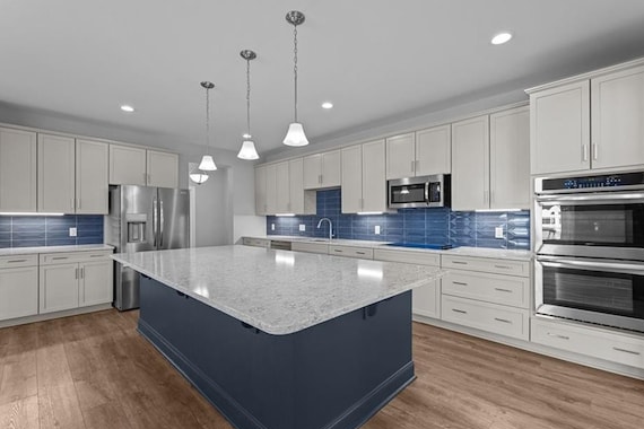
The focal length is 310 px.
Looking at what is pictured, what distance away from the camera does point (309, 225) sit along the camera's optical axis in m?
5.80

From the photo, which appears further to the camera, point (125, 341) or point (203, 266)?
point (125, 341)

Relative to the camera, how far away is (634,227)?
7.40ft

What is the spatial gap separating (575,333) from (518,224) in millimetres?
1208

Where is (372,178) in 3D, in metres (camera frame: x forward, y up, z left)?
(4.34, 0.50, -0.71)

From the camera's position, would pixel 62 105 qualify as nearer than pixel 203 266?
No

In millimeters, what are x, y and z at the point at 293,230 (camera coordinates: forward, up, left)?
(6113, -336, 572)

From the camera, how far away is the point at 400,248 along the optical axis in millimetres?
3659

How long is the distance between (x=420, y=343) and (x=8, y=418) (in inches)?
123

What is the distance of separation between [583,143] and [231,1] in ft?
9.36

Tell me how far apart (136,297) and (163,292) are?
1.82m

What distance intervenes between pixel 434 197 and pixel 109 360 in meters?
3.67

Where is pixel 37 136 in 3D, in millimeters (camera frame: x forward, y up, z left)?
(3920, 979, 3565)

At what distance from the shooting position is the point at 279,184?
5.83 metres

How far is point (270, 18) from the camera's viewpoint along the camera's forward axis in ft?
7.17

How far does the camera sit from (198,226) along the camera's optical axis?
643 cm

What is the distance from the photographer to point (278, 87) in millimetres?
3317

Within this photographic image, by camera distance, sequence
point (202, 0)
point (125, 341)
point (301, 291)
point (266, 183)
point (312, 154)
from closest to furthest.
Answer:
point (301, 291) → point (202, 0) → point (125, 341) → point (312, 154) → point (266, 183)

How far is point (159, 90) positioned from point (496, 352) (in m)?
4.30

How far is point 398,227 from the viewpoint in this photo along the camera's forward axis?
4406mm

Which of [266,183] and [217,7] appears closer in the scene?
[217,7]

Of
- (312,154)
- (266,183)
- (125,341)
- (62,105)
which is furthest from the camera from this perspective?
(266,183)

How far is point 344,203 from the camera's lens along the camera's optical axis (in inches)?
186
